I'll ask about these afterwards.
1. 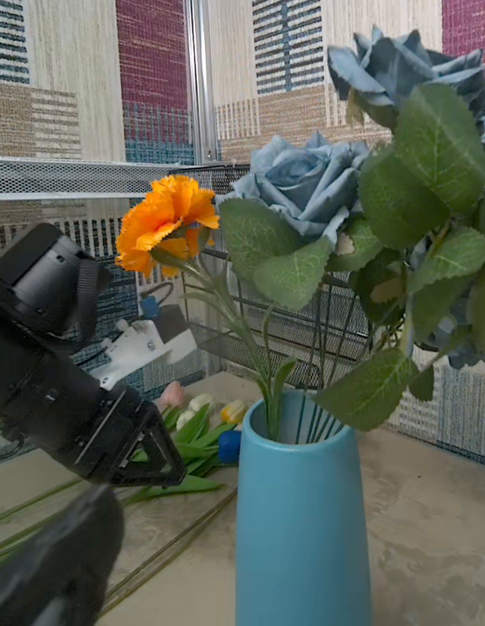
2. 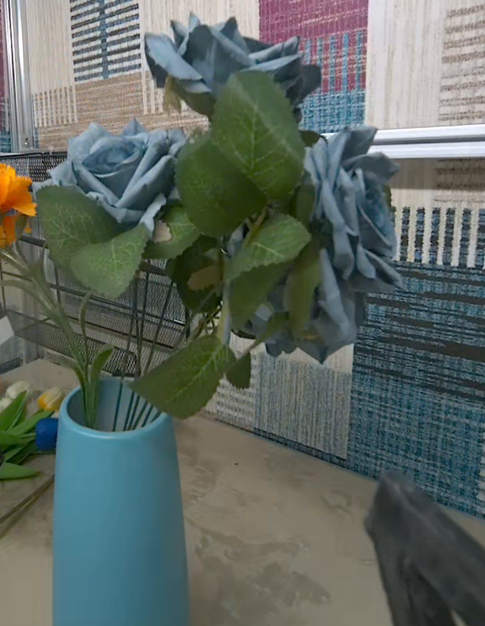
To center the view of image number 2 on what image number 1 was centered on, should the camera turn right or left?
left

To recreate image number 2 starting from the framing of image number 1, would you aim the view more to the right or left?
right

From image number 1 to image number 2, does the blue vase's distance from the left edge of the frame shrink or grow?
shrink

